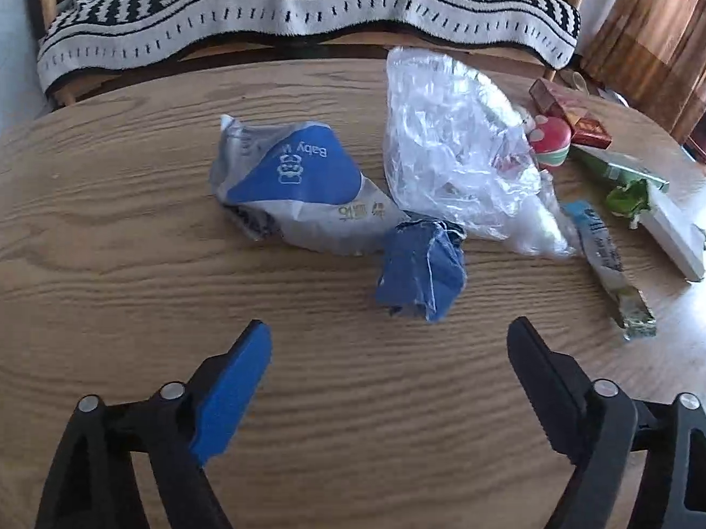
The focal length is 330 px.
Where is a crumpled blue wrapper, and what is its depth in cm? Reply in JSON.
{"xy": [421, 272], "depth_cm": 12.7}
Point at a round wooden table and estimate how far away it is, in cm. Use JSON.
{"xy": [115, 294], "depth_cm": 13.1}
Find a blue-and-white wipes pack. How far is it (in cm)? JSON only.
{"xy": [298, 178], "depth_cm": 13.8}
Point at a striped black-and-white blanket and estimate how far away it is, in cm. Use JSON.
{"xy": [304, 8], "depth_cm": 60.8}
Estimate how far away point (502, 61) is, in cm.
95.5
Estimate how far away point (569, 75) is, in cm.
149.8
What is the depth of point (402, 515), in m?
0.099
